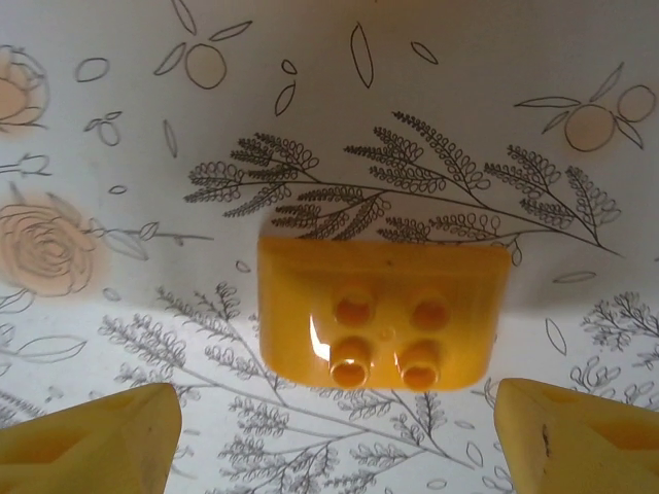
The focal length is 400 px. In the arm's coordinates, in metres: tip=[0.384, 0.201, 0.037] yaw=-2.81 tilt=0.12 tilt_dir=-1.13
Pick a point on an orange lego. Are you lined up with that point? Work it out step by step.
Orange lego: pixel (383, 324)
Where the gripper would land: (337, 398)
Gap right in the image ≈ 0.011 m
Gap up in the image ≈ 0.019 m
Image right, in the arm's axes = (cos(yaw), sin(yaw)) = (cos(-2.81), sin(-2.81)) = (-0.946, -0.326)
Image up, in the arm's axes = (-sin(yaw), cos(yaw)) = (0.326, -0.946)
Move = gap right · image right + gap up · image up = 0.011 · (-0.946, -0.326) + 0.019 · (0.326, -0.946) = (-0.004, -0.022) m
Goal = tip + move = (0.384, 0.201) + (-0.004, -0.022) = (0.380, 0.179) m
Length of the move = √((-0.004)² + (-0.022)²) = 0.022 m
Lined up (within 0.02 m)? 0.022 ≥ 0.02, so no
